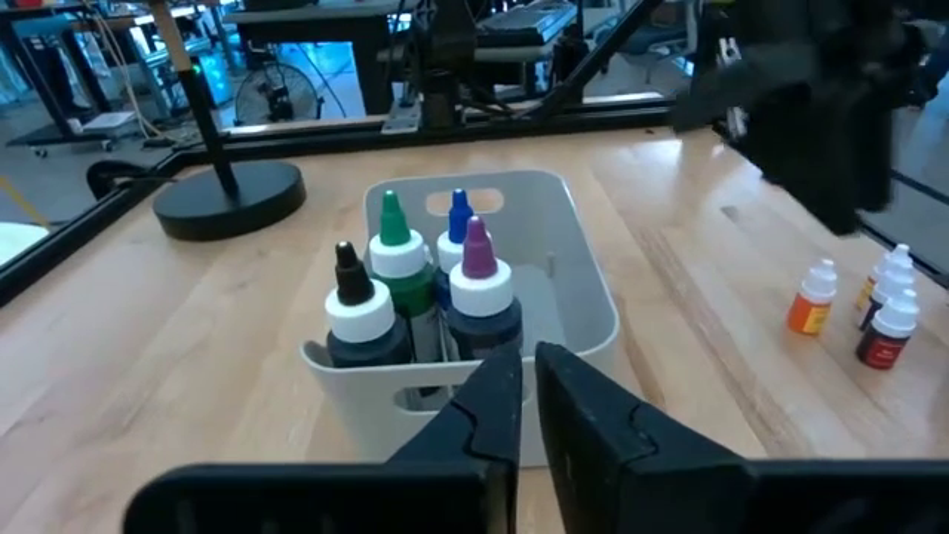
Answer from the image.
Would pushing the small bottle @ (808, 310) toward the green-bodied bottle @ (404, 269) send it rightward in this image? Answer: no
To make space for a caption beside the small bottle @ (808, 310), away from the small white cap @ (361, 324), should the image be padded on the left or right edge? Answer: right
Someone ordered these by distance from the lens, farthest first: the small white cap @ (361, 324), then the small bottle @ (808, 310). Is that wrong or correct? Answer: wrong
